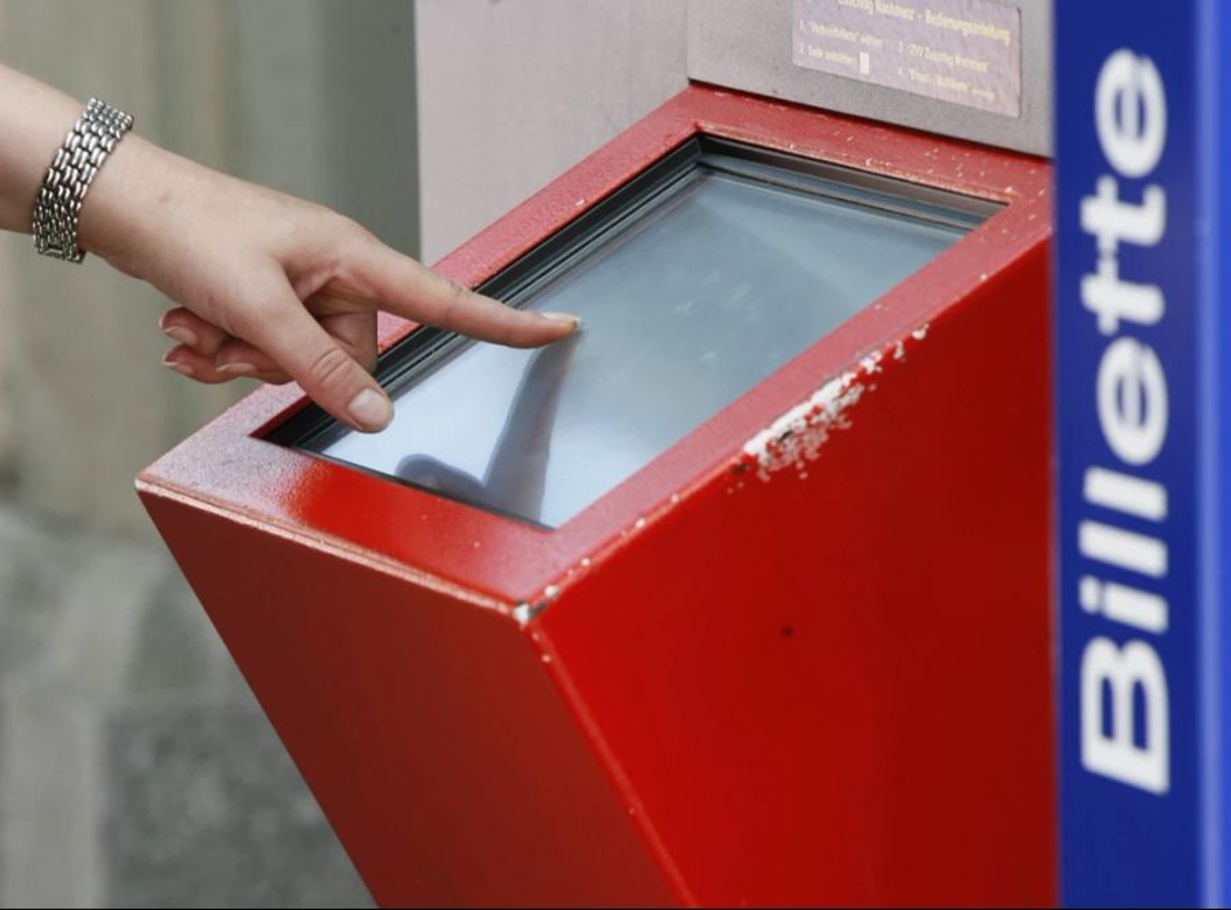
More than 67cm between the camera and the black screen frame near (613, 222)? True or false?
true
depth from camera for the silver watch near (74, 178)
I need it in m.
1.134m, roughly.
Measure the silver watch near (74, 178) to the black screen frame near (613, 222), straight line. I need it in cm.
Approximately 20.2cm.
